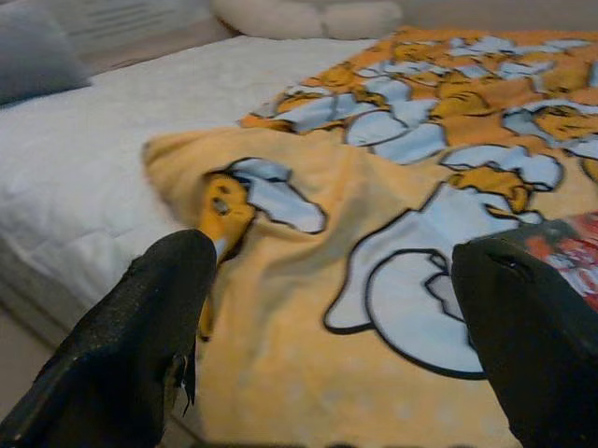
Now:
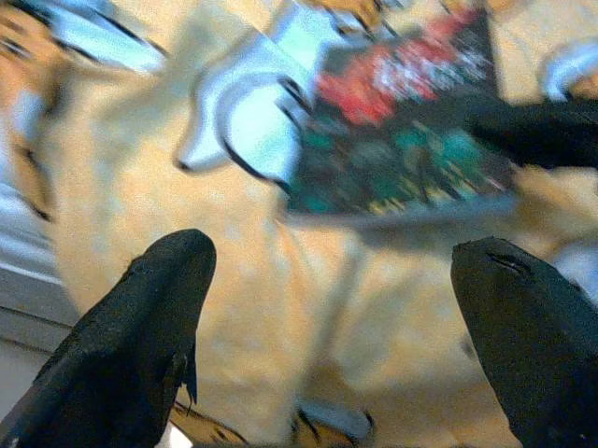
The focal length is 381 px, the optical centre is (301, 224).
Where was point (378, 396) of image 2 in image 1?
out of view
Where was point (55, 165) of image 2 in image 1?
[223, 299]
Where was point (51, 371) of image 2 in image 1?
on the gripper
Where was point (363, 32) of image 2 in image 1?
[512, 215]
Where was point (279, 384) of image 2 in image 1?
out of view
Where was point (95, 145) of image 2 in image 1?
[259, 290]
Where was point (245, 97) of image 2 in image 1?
[392, 268]
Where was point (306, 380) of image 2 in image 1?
out of view
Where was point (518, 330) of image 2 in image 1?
on the gripper
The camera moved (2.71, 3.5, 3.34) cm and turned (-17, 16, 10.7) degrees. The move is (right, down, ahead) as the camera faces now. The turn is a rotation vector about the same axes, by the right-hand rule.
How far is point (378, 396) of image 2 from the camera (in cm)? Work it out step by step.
Same point in image 1: out of view, so can't triangulate
Depth by eye ≈ 28.5 cm
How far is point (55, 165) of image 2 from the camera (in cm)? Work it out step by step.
Same point in image 1: (223, 299)
Lens distortion: small
Corrected for the turn = (223, 299) rotated by (17, -16, -10.7) degrees = (111, 211)
Shift in x = 111 − 55 = 56 px
Pixels from centre = 111 − 301 = -190 px
Depth = (focal length × move right − pixels from centre × move ahead) / shift = (381 × 2.71 − (-190) × 3.34) / 56 = (1032.51 − (-634.6)) / 56 = 1667.11 / 56 = 29.8 cm
